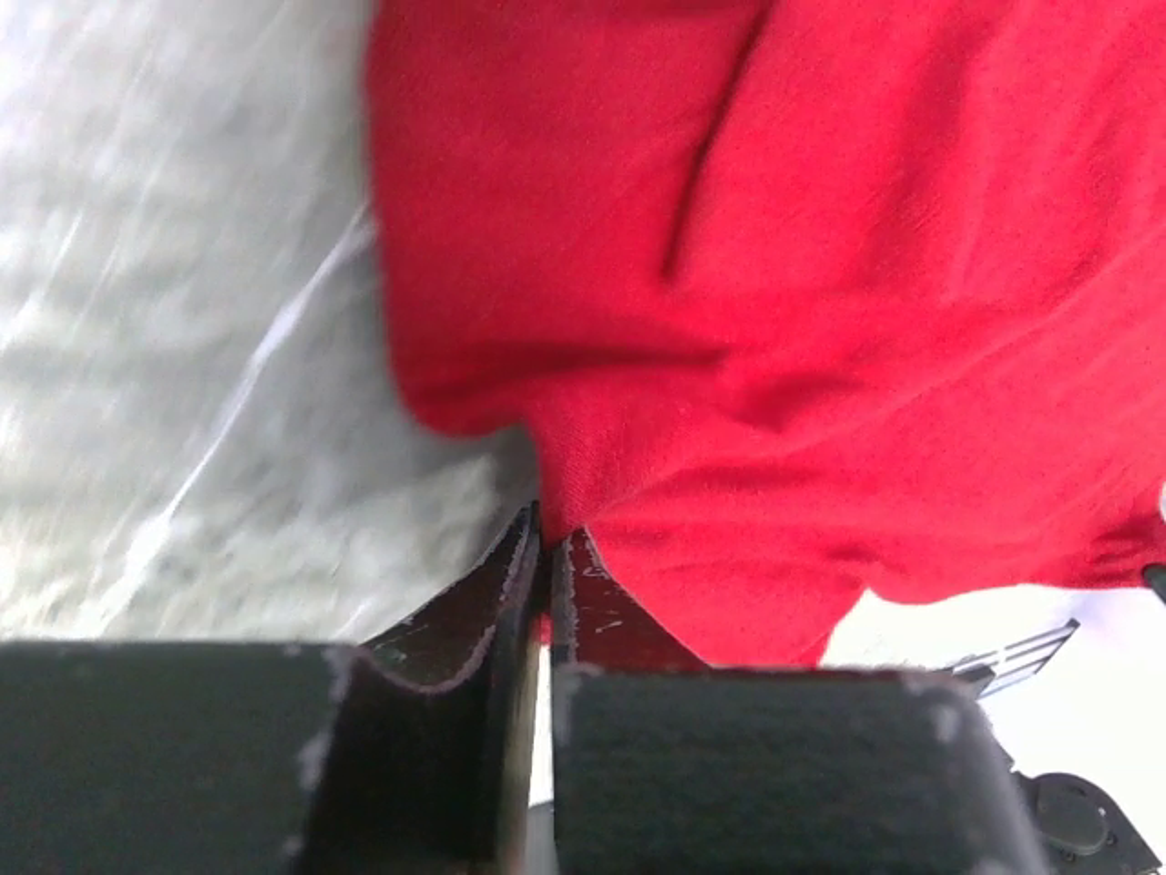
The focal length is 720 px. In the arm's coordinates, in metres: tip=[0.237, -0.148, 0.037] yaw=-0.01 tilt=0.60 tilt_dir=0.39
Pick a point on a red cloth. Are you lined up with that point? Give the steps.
Red cloth: at (820, 274)
Spot straight below the gripper: (491, 452)
Error right in the image: about 0.089 m
Error up in the image: about 0.029 m
Image right, in the arm's axes = (cos(yaw), sin(yaw)) = (cos(-0.01), sin(-0.01)) = (1.000, -0.010)
Image up, in the arm's axes = (-sin(yaw), cos(yaw)) = (0.010, 1.000)
Move = error right * image right + error up * image up = 0.089 * (1.000, -0.010) + 0.029 * (0.010, 1.000) = (0.089, 0.028) m
Goal = tip + move = (0.237, -0.148) + (0.089, 0.028) = (0.326, -0.120) m
Length of the move = sqrt(0.089^2 + 0.028^2) = 0.093 m
Lined up (within 0.02 m)? 0.093 >= 0.02, so no
